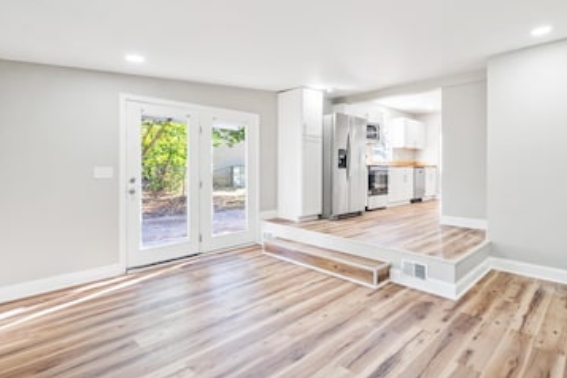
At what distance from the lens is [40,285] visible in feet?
13.0

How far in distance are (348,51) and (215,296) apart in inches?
109

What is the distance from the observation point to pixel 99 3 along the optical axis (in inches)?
101

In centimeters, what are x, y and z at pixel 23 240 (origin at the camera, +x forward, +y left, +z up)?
(393, 253, -49)

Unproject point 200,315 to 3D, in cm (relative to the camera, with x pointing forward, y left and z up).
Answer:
(309, 64, -103)

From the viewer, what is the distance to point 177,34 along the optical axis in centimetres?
310

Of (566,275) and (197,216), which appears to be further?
(197,216)

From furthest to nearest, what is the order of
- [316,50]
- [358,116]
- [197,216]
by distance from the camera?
[358,116] → [197,216] → [316,50]

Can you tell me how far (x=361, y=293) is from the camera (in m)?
3.34

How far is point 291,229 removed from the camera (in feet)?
16.5

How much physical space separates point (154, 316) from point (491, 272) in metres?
3.35

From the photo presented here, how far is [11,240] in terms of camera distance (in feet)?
12.7

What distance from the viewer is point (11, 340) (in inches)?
116

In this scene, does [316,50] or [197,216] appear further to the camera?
[197,216]

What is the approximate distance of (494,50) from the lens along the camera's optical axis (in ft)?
10.8

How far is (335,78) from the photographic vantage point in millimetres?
4702

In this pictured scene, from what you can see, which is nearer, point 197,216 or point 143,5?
point 143,5

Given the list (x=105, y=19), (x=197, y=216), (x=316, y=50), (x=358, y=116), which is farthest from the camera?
(x=358, y=116)

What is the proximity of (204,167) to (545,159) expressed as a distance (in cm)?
409

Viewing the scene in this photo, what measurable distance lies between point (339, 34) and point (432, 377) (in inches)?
107

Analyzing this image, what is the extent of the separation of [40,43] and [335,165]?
393cm

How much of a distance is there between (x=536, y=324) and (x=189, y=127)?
14.2ft

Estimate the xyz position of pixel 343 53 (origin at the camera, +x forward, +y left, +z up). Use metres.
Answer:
(3.57, -0.68, 1.44)
